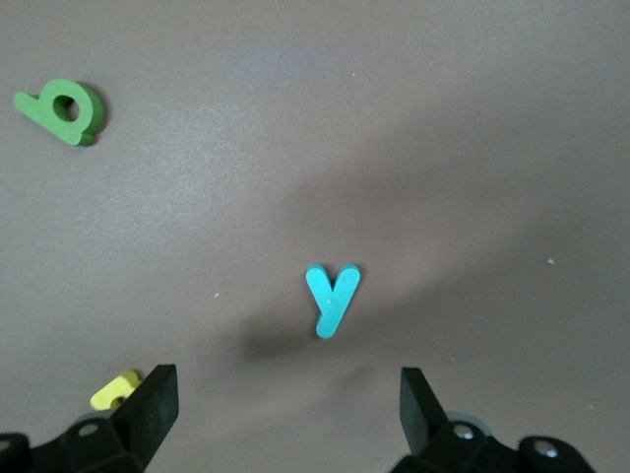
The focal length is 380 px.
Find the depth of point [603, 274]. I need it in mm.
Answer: Maybe 167 mm.
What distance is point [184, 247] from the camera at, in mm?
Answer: Close to 177 mm.
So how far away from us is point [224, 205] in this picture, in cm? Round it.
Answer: It's about 17 cm away.
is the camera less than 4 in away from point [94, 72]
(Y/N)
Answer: N
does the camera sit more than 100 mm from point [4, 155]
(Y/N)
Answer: Y
